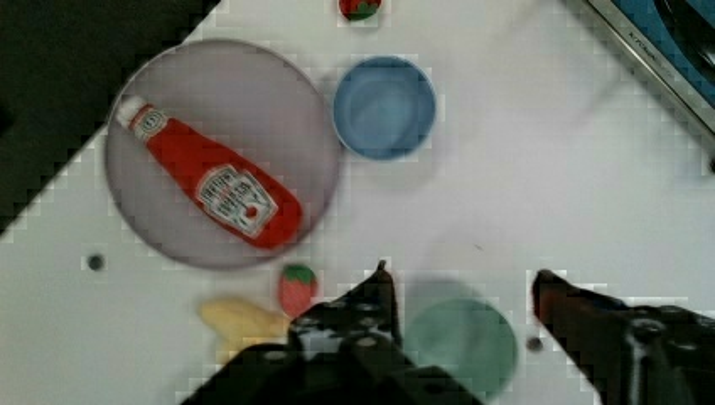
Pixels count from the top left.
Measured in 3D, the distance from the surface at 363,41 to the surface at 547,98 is 22.0 cm.
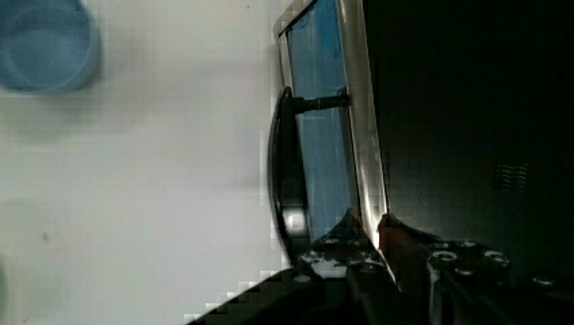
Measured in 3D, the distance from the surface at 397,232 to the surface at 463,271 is 4.0 cm.
